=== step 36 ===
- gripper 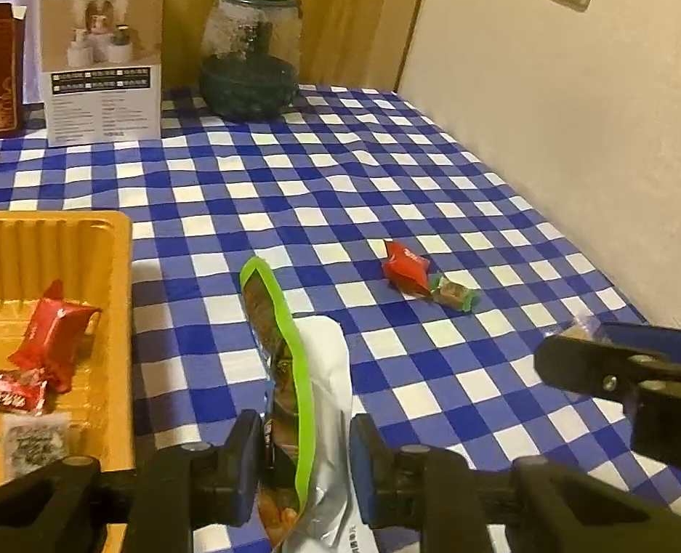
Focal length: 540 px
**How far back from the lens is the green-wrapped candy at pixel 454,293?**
around 17.9 inches

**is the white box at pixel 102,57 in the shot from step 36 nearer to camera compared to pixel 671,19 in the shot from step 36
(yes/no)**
no

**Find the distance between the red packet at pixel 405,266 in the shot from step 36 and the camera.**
around 17.6 inches

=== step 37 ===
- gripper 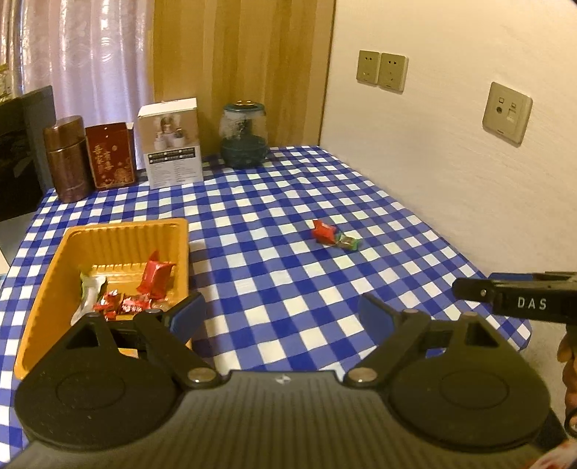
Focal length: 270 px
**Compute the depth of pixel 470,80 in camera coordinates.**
around 14.1 inches

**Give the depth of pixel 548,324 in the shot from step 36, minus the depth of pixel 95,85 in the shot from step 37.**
-22.4 inches

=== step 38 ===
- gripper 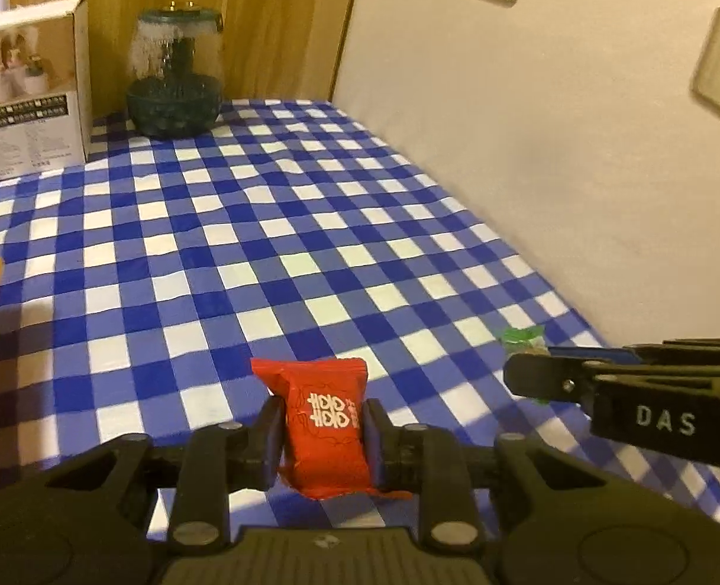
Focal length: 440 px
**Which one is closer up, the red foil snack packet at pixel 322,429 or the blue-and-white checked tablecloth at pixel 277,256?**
the red foil snack packet

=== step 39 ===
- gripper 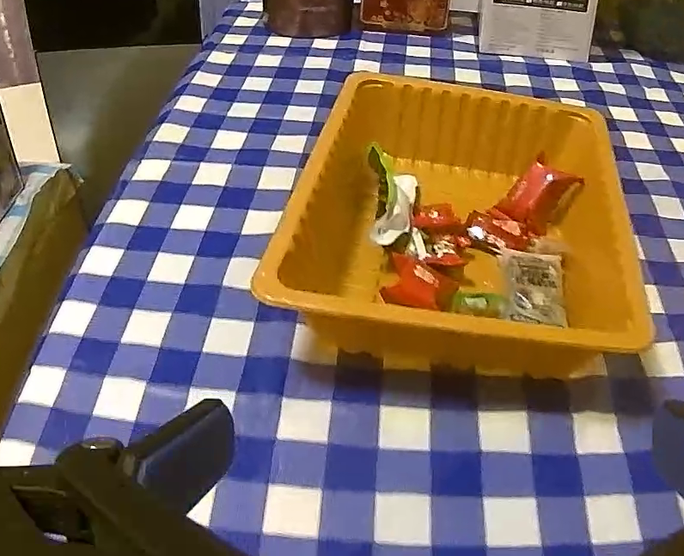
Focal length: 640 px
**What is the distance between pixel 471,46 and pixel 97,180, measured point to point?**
around 28.6 inches

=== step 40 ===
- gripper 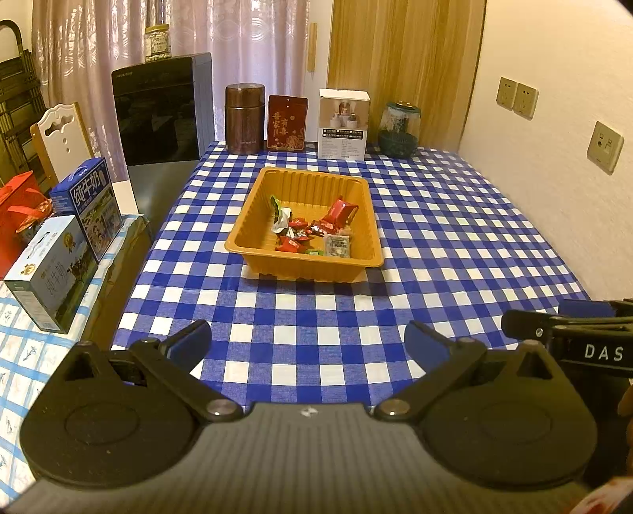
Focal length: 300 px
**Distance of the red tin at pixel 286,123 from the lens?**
around 29.8 inches

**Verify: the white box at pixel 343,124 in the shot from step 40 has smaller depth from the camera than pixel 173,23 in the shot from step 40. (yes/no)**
yes

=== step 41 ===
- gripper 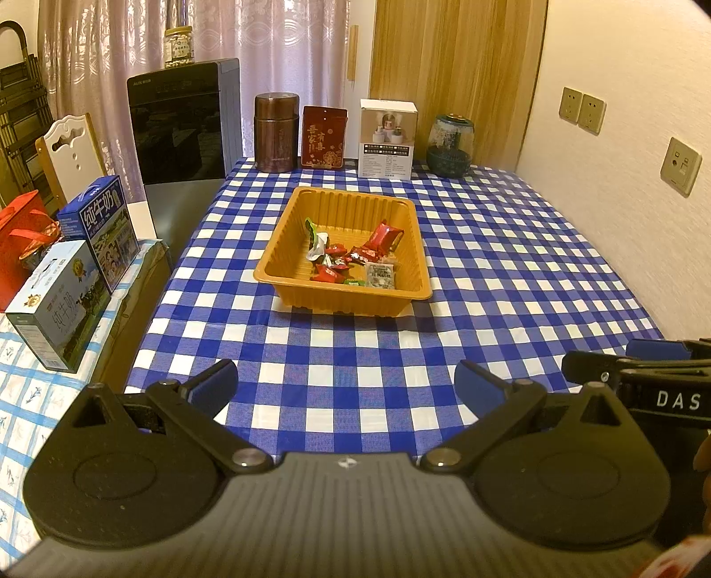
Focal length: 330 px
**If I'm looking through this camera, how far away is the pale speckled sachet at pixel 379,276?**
around 18.6 inches

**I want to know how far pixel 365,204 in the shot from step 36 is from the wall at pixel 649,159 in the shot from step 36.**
around 12.1 inches

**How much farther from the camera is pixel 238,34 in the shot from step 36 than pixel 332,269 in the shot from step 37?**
6.0 inches

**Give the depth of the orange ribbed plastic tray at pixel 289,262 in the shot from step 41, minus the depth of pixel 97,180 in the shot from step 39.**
-24.8 inches

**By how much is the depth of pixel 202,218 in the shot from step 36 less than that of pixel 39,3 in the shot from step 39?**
15.9 inches

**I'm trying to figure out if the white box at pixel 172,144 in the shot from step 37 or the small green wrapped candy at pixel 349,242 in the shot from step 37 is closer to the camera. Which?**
the small green wrapped candy

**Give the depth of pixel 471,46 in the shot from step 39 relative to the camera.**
around 28.4 inches

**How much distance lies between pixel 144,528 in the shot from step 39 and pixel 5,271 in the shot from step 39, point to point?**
around 36.7 inches

